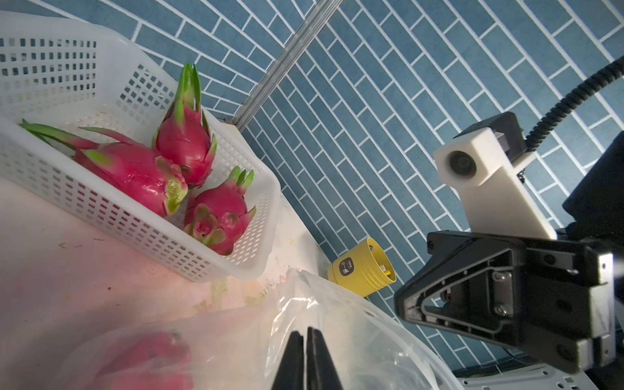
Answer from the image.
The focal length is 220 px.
Which way along the image's horizontal axis does the dragon fruit @ (x=217, y=217) need to go to meet the white basket @ (x=79, y=77)? Reply with left or right. -> left
quick one: in the image, would the dragon fruit @ (x=217, y=217) go down or up to get to the white basket @ (x=79, y=77)? -> up
Would the gripper's fingertips stop short of the dragon fruit @ (x=217, y=217) on a forward move of 8.6 centimetres? -> Yes.
